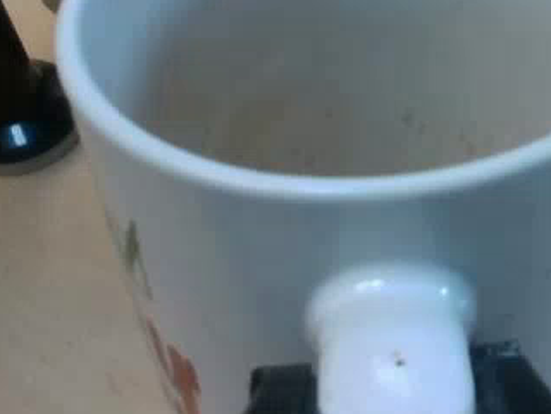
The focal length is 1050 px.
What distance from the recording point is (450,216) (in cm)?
11.6

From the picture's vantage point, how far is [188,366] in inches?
5.78

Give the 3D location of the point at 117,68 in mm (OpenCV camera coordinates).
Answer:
(-22, -20, 153)

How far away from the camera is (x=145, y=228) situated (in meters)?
0.13

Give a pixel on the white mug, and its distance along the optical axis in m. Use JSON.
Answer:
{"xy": [367, 107], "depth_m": 0.189}

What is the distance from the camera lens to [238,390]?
0.14 meters

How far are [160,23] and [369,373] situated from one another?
0.258 ft

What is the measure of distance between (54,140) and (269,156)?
239mm

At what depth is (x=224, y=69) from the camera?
0.579ft

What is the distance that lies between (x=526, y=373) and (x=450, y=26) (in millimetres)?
88

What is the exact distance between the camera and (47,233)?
0.39 meters

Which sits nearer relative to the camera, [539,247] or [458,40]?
[539,247]

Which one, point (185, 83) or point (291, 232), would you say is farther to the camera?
point (185, 83)

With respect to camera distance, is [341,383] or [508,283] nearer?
[341,383]

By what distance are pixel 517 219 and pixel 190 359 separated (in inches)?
1.99

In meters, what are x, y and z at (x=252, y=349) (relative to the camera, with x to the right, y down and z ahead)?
(-0.003, 0.018, 0.134)

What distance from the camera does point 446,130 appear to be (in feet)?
0.62

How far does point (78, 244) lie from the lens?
0.39 m
